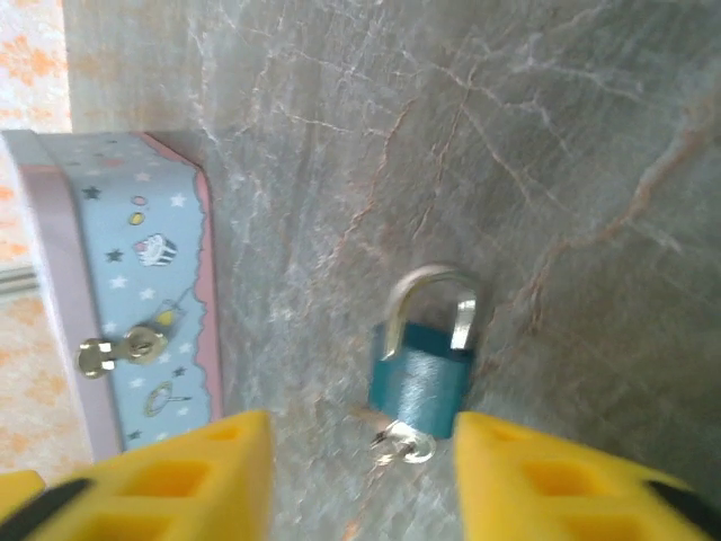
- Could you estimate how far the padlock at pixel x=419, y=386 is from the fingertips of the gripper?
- roughly 21 mm
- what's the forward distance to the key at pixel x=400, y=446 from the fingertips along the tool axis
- roughly 29 mm
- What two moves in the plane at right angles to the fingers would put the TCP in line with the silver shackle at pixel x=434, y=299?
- 17 mm to the right, then 15 mm up
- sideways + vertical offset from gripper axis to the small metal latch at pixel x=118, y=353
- 122 mm to the left, then 60 mm down
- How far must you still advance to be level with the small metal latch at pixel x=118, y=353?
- roughly 107 mm
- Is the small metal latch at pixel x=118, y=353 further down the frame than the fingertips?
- no
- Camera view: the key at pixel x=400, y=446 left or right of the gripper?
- right
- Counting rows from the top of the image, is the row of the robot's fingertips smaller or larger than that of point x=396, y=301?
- larger
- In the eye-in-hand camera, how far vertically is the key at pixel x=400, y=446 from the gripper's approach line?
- 36 mm down
